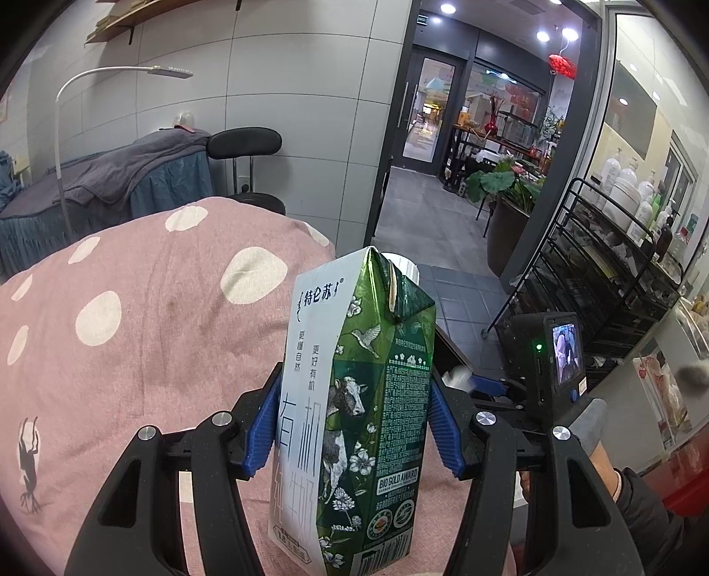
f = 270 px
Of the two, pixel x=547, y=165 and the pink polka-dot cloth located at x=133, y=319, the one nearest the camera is the pink polka-dot cloth located at x=133, y=319.
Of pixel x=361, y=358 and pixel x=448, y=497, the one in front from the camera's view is pixel x=361, y=358.
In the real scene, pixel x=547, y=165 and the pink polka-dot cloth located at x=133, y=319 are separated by 4610 mm, point to point.
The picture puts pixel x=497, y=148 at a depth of 3269 mm.
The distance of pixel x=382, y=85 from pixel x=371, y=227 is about 687 mm.
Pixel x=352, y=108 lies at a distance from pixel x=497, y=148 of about 3517 mm.
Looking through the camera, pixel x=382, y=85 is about 848 mm away.
